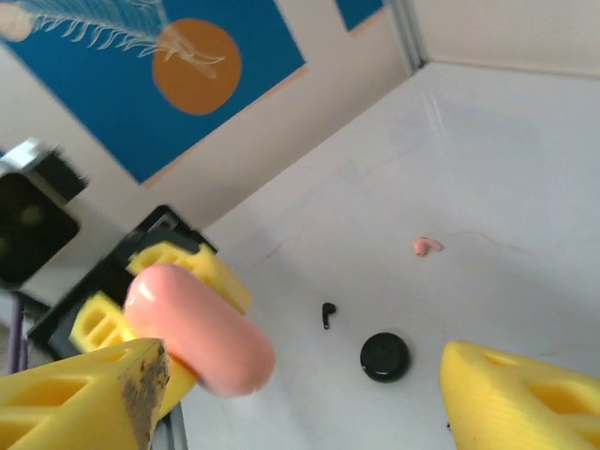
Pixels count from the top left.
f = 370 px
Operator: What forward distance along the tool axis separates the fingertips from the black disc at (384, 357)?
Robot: Approximately 18.9 centimetres.
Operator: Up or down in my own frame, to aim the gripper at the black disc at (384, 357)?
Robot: It's down.
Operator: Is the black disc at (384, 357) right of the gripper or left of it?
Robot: The answer is right.
